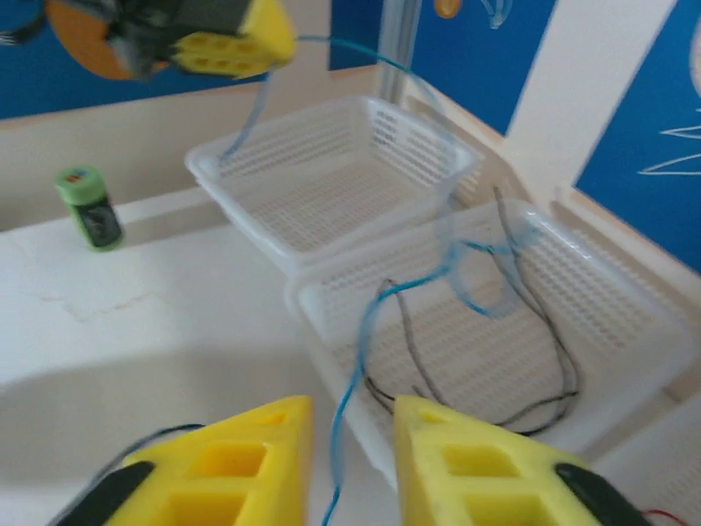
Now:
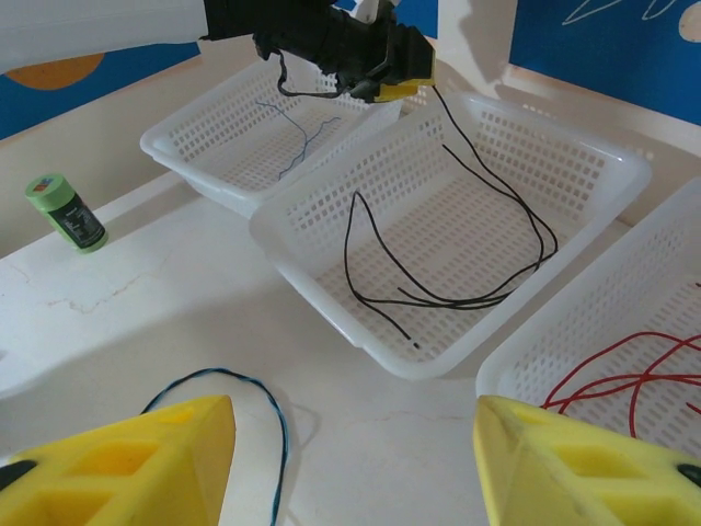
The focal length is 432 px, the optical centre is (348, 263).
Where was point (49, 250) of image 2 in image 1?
[59, 237]
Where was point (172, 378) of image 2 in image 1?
[160, 424]
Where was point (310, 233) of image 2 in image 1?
[339, 306]
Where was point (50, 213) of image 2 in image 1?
[74, 206]
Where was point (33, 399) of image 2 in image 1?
[0, 407]
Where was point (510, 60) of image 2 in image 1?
[575, 185]
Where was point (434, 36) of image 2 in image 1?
[502, 134]
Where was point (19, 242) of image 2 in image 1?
[27, 216]
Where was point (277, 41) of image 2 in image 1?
moved
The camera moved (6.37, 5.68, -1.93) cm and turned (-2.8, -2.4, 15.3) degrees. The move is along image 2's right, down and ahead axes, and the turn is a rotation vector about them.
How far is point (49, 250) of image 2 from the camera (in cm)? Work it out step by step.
In image 1: (59, 237)
Lens distortion: small
Without the rotation = (59, 237) rotated by (2.8, 2.4, -15.3) degrees = (85, 290)
Disparity in y = 290 - 250 = 40 px
Pixels from centre = 290 - 263 = 27 px
Depth = (focal length * move down - pixels from centre * move ahead) / disparity = (432 * 5.68 - 27 * (-1.93)) / 40 = (2453.76 - (-52.11)) / 40 = 2505.87 / 40 = 62.6 cm
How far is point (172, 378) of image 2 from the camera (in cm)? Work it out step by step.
In image 1: (160, 424)
Lens distortion: small
Without the rotation = (160, 424) rotated by (2.8, 2.4, -15.3) degrees = (229, 438)
Disparity in y = 438 - 378 = 60 px
Pixels from centre = 438 - 263 = 175 px
Depth = (focal length * move down - pixels from centre * move ahead) / disparity = (432 * 5.68 - 175 * (-1.93)) / 60 = (2453.76 - (-337.75)) / 60 = 2791.51 / 60 = 46.5 cm
